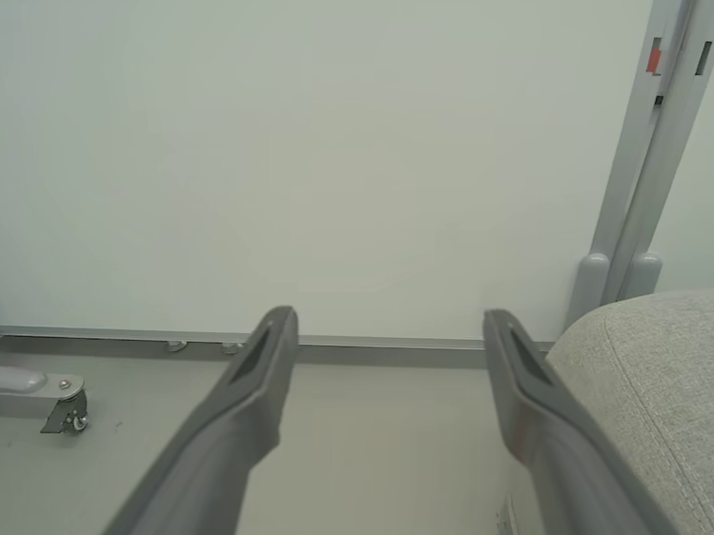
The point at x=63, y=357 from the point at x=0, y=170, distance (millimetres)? The distance is about 349 mm.
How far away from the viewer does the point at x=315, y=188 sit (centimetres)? It's roughly 61.2 cm from the lens.
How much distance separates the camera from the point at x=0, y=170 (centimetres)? 63.4 cm, roughly.
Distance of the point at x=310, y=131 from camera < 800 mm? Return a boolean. true
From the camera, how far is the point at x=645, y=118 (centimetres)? Somewhere near 53.5 cm.
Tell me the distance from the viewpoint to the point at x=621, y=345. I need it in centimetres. The camera is 33.2 cm from the point at x=621, y=345.
